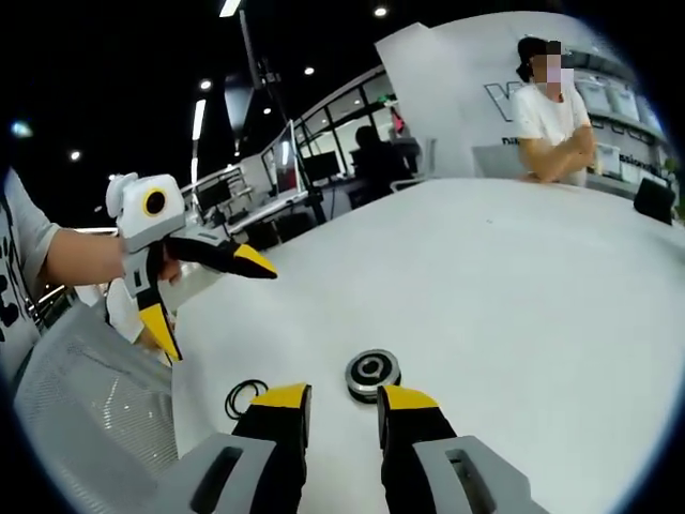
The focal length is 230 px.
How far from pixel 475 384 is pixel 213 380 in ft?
0.852

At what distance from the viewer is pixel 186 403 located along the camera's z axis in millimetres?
178

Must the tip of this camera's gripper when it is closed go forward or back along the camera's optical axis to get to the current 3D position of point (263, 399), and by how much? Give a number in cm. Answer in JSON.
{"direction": "back", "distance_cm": 4.4}

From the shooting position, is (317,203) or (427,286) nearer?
(427,286)

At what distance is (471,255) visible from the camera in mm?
293

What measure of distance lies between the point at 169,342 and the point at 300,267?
1.072 feet

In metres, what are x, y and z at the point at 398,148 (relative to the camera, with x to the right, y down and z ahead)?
(0.577, -1.333, 2.119)

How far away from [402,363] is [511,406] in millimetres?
98

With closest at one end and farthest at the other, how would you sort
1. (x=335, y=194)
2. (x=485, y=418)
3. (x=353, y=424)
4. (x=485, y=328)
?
(x=485, y=418) → (x=353, y=424) → (x=485, y=328) → (x=335, y=194)

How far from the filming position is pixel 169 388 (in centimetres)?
21.8

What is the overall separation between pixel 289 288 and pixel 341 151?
13.803 ft

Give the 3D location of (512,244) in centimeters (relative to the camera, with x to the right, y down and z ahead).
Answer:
(26.1, -4.4, 28.3)

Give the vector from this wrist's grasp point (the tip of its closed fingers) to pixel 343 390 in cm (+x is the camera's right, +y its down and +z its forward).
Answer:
(-0.5, 3.4, 4.2)

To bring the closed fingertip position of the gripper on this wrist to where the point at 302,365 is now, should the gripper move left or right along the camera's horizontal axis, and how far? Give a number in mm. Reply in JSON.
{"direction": "left", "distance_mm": 45}

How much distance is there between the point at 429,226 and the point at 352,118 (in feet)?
12.830

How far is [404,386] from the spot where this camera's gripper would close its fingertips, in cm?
5.7

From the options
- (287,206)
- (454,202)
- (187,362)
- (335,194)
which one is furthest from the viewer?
(335,194)

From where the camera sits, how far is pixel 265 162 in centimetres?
458.6

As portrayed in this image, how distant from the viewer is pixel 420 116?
6.381ft

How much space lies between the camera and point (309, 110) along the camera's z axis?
3564mm

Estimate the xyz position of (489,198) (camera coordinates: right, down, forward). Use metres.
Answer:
(0.408, -0.209, 0.521)

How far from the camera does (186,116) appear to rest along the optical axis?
206.2cm

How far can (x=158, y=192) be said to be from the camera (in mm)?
157

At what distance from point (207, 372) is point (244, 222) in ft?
1.578

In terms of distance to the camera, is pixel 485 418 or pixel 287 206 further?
pixel 287 206

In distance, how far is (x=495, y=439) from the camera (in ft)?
0.295
